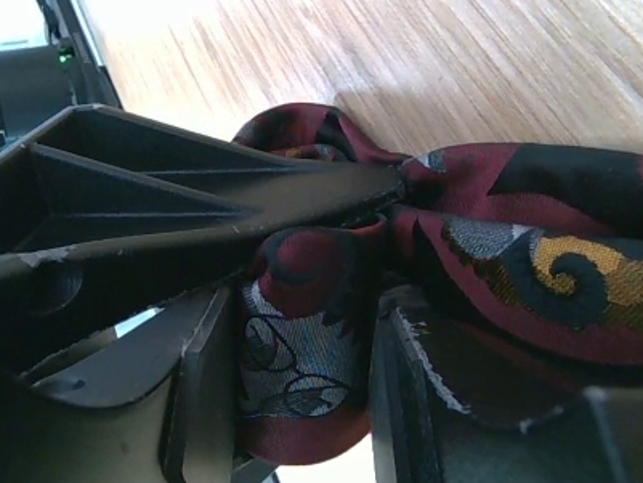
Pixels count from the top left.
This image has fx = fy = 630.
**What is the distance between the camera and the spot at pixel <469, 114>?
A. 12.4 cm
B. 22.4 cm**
A

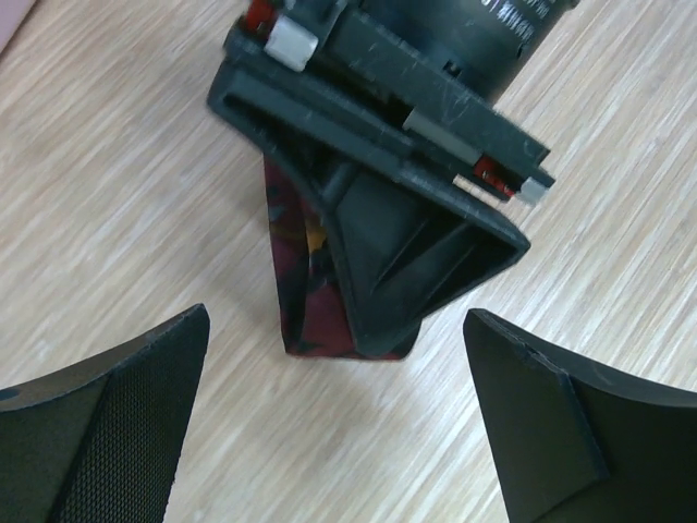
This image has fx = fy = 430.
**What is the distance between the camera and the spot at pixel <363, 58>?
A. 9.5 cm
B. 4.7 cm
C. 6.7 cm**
A

